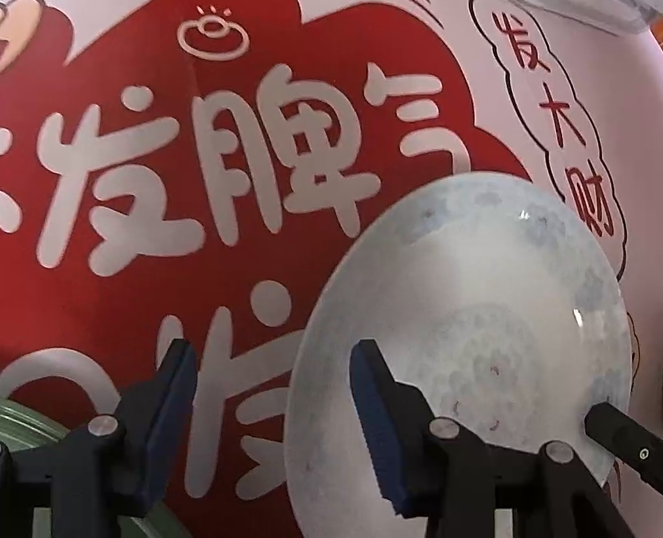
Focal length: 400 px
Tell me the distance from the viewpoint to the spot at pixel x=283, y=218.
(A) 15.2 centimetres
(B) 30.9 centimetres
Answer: A
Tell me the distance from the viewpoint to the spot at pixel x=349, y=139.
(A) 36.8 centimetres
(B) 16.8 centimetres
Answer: B
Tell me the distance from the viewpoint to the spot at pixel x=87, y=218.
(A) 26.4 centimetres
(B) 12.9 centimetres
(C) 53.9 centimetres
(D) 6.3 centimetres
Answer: B
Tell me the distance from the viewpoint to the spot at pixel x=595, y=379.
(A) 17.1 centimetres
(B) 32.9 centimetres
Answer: A
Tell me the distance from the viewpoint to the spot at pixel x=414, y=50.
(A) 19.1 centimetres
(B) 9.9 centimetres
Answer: A
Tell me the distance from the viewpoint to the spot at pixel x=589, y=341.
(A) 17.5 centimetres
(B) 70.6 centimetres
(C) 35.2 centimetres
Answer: A
